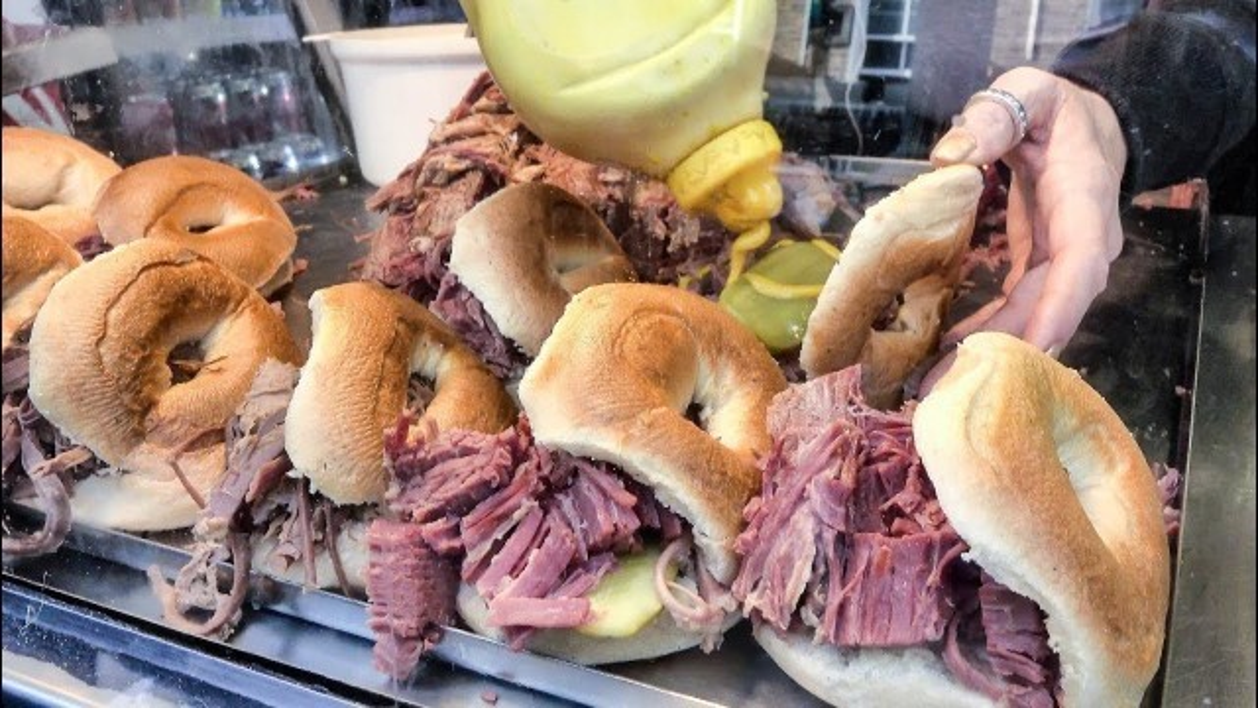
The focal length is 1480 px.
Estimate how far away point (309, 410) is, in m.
0.637
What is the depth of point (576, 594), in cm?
60.7
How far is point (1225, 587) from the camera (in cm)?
63.3
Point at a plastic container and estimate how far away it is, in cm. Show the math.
Pixel: (401, 89)
Edges: (358, 166), (437, 26)
Size in pixels = √((437 - 358)² + (166 - 26)²) = 161 px
Real size ≈ 9.4 cm
Distance from the camera = focal length · real size / size in pixels = 1480 · 9.4 / 161 = 86.4 cm
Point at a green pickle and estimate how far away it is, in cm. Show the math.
Pixel: (775, 309)
Edges: (753, 331), (812, 244)
Size in pixels = √((812 - 753)² + (331 - 244)²) = 105 px
Real size ≈ 5.1 cm
Distance from the camera = focal length · real size / size in pixels = 1480 · 5.1 / 105 = 71.9 cm
